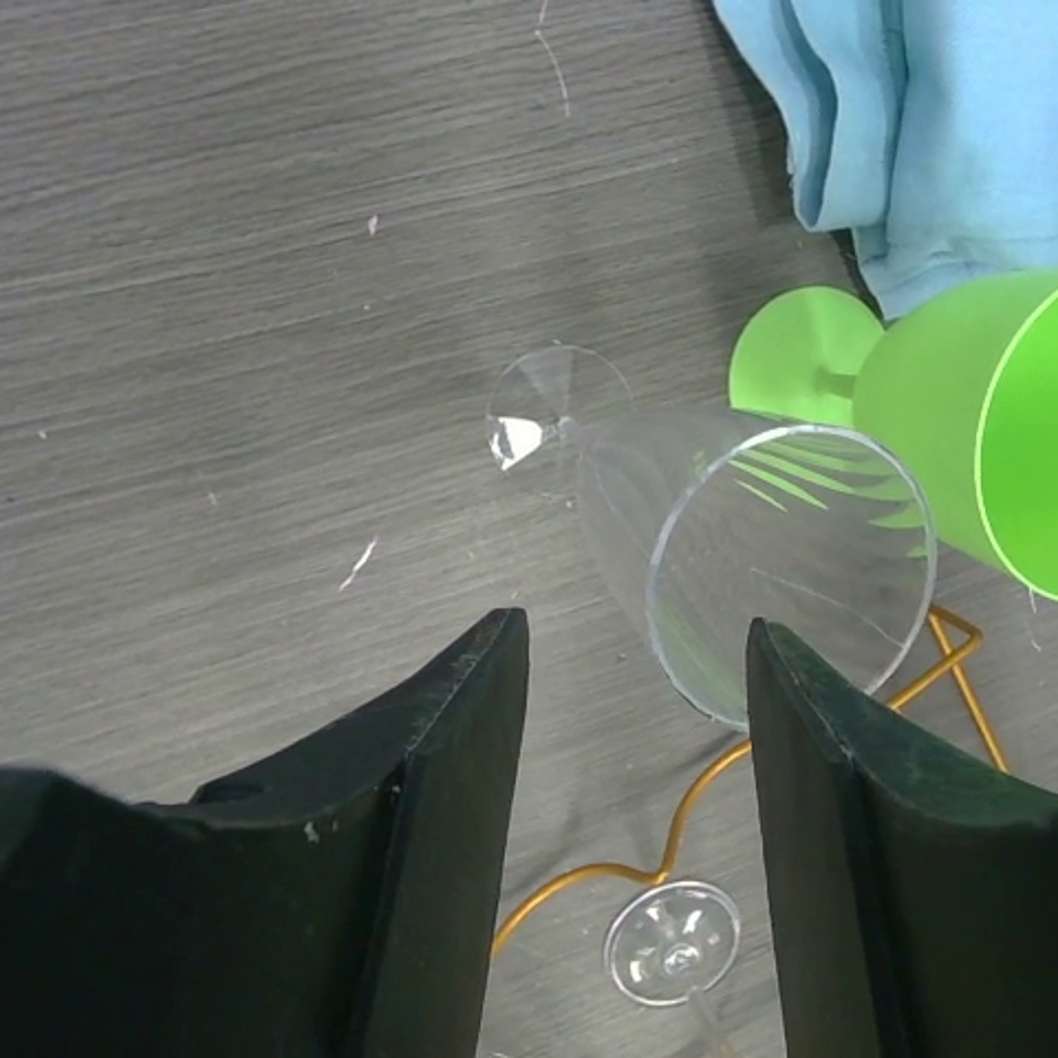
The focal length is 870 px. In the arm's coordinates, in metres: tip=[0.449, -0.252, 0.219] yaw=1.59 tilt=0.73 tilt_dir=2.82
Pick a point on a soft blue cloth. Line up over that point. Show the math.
Soft blue cloth: at (981, 137)
Going straight down, the gripper lands at: (492, 475)
Offset right in the picture ~ 0.164 m
Offset up in the picture ~ 0.123 m
Picture right, in the arm's axes = (cos(yaw), sin(yaw)) = (cos(1.59), sin(1.59)) = (-0.019, 1.000)
Picture up, in the arm's axes = (-sin(yaw), cos(yaw)) = (-1.000, -0.019)
Move = offset right * picture right + offset up * picture up = 0.164 * (-0.019, 1.000) + 0.123 * (-1.000, -0.019) = (-0.126, 0.162) m
Target = tip + move = (0.449, -0.252) + (-0.126, 0.162) = (0.323, -0.090) m
Length of the move = sqrt((-0.126)**2 + 0.162**2) = 0.205 m
Already lined up (within 0.02 m)? 0.205 >= 0.02, so no
